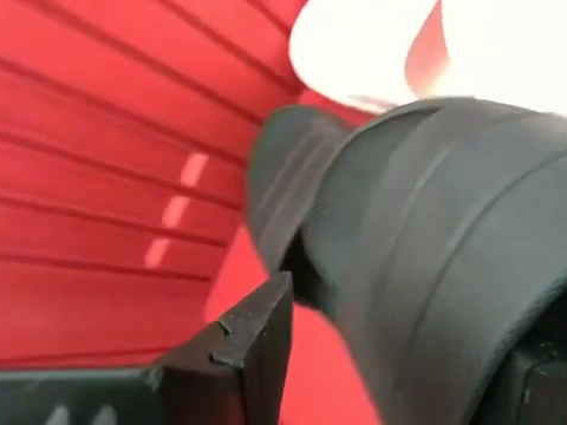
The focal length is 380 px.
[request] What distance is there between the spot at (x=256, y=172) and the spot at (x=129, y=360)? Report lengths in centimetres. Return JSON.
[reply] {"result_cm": 15}
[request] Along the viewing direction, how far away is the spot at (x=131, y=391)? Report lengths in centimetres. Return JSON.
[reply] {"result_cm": 4}
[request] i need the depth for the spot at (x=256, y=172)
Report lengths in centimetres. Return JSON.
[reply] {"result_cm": 25}
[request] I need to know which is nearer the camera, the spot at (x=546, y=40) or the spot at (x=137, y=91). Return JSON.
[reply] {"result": "spot at (x=546, y=40)"}
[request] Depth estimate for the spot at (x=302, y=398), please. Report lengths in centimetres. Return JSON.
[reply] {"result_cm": 23}
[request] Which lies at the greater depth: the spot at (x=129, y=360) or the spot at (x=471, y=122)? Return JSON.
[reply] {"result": "spot at (x=129, y=360)"}
